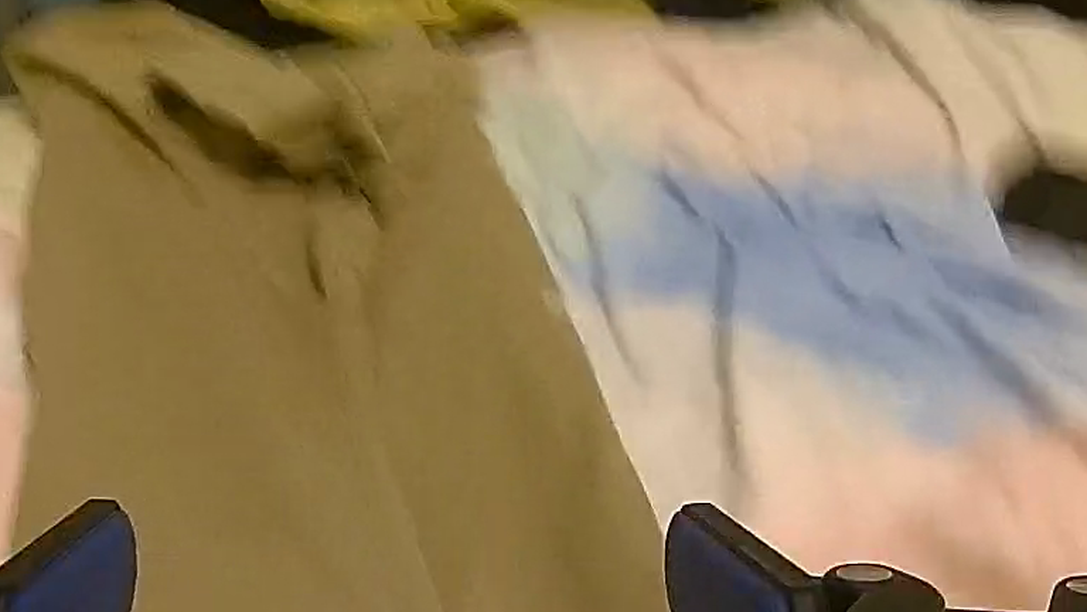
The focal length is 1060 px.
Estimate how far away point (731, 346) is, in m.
0.43
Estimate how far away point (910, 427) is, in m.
0.40
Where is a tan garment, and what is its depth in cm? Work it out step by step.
Pixel: (295, 325)
Edges: (35, 421), (604, 413)
Size in the image = √((604 − 35)² + (421 − 413)²) = 569 px
Real size ≈ 20.5 cm
Distance from the camera = focal length × real size / size in the image = 1060 × 20.5 / 569 = 38.2 cm
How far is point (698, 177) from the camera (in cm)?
54.2
